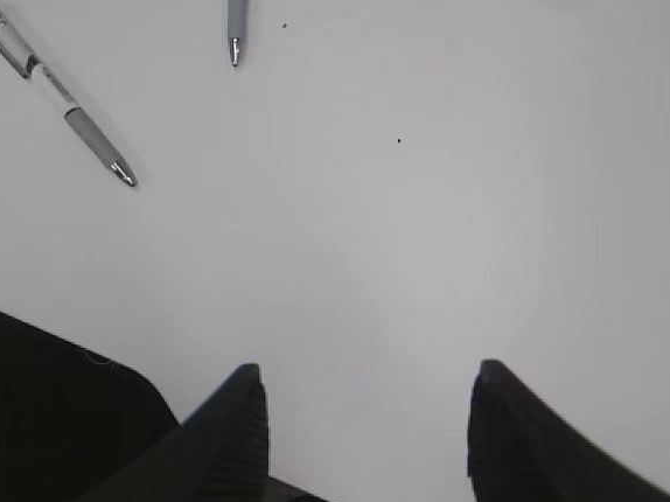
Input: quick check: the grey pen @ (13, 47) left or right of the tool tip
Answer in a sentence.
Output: Aligning the TCP with the grey pen @ (13, 47) requires a shift to the left.
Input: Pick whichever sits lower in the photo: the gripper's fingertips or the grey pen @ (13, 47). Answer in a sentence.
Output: In the photo, the gripper's fingertips appear lower than the grey pen @ (13, 47).
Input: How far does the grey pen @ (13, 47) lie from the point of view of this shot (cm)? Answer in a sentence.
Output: The distance between the lens and the grey pen @ (13, 47) is 34.4 cm.
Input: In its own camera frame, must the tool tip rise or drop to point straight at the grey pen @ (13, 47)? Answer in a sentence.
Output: In the camera picture, the jaws need to travel toward the grey pen @ (13, 47) by going up.
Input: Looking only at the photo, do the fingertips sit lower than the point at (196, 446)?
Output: No.
